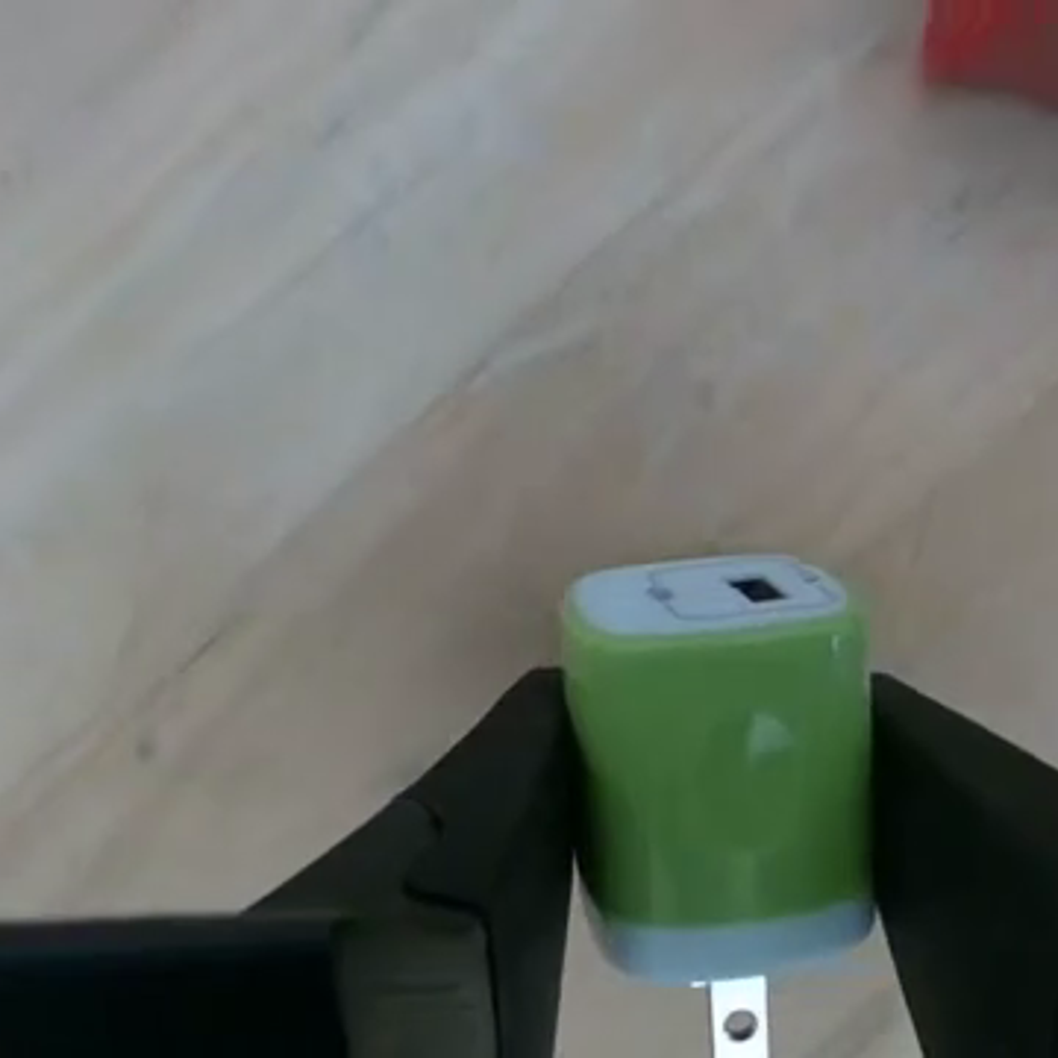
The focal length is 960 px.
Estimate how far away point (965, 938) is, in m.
0.07
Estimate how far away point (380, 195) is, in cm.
10.3
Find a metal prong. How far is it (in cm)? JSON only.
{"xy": [739, 997], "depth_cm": 9.3}
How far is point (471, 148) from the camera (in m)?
0.10
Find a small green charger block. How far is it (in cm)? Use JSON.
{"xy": [718, 700], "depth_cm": 8.4}
